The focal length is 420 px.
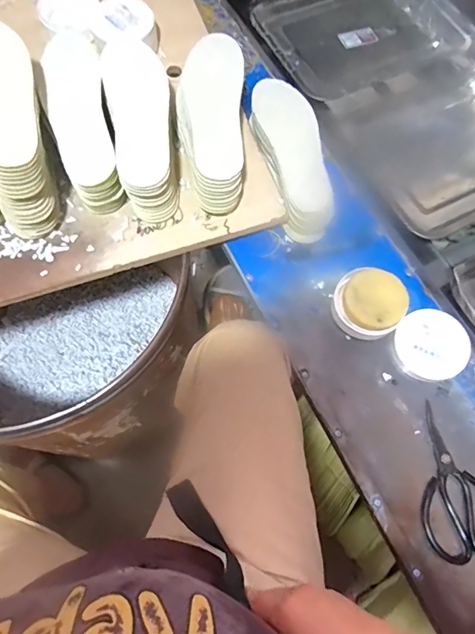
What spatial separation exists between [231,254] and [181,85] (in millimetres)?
267

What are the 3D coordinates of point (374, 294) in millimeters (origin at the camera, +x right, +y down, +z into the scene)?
(193, -32, 593)

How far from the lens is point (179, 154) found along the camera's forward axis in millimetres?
663

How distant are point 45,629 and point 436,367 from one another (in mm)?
547

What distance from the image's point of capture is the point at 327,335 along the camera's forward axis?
0.623 meters

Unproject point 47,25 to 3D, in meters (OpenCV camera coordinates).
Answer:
(-0.323, -0.494, 0.714)

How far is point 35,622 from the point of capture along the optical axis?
213mm

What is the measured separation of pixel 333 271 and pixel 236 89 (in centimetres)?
30.9

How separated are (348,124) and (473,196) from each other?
24.2 centimetres

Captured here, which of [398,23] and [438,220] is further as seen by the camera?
[398,23]

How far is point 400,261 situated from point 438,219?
8.4 cm

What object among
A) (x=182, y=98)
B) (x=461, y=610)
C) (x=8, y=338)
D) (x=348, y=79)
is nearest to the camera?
(x=461, y=610)

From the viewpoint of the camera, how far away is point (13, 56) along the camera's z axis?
556 millimetres

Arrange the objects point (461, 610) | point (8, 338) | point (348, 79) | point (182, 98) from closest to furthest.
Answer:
1. point (461, 610)
2. point (182, 98)
3. point (348, 79)
4. point (8, 338)

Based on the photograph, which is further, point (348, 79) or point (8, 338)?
point (8, 338)

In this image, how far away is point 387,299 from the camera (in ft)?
1.933

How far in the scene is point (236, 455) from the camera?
52.3 cm

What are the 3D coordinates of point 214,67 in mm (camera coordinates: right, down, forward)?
(-34, -370, 625)

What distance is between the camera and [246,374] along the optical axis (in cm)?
56.1

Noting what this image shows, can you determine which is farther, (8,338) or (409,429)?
(8,338)

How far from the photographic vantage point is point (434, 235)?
0.649 meters

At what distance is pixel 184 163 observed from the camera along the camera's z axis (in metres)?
0.660

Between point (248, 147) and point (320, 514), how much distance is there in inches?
33.30
